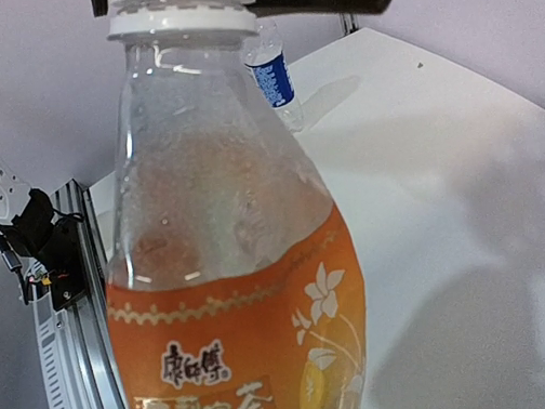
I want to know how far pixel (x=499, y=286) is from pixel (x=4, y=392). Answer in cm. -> 68.5
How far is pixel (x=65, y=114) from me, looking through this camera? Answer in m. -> 0.620
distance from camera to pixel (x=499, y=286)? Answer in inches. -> 13.4
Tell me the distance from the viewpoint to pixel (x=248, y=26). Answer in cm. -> 6.7
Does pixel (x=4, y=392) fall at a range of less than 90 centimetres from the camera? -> Yes.
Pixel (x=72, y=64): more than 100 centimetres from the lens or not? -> No.
